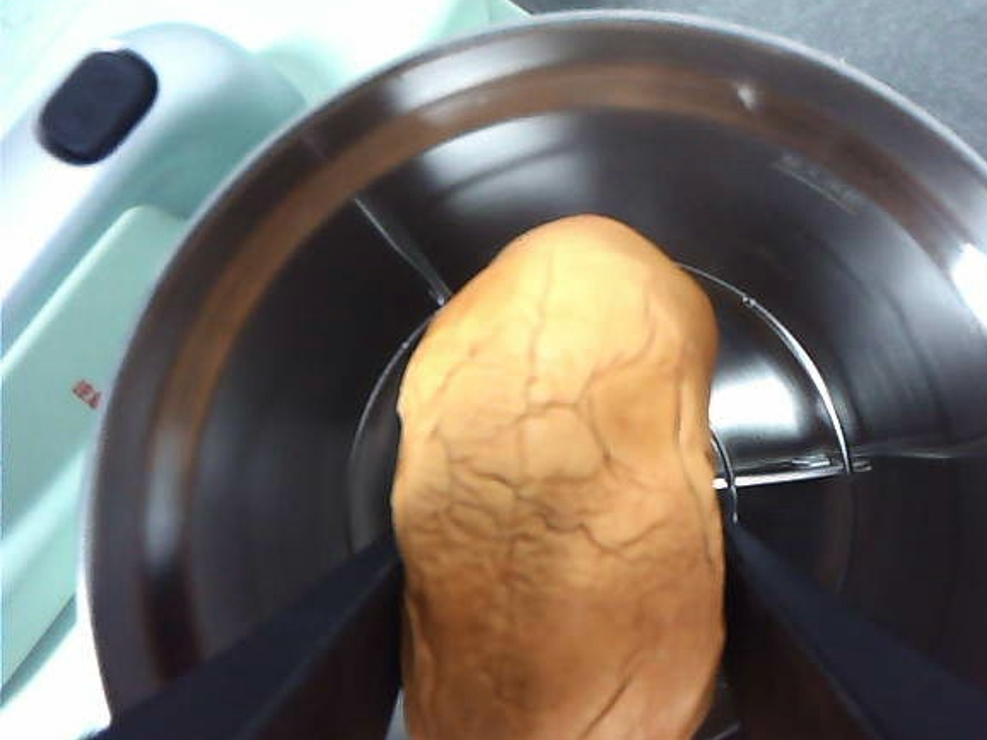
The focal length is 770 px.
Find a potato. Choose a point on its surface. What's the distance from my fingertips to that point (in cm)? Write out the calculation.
Where the fingertips would meet: pixel (566, 545), depth ≈ 12.3 cm
Potato: pixel (560, 518), depth ≈ 9.1 cm
Forward = object depth − fingertip depth = 9.1 − 12.3 = -3.2 cm
Right of the fingertips ≈ -0.1 cm
Down from the fingertips ≈ -1.1 cm
Distance = √(forward² + right² + down²) = √((-3.2)² + (-0.1)² + (-1.1)²) = 3.4 cm
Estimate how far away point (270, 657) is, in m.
0.081
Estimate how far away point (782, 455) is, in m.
0.166
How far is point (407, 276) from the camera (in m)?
0.150
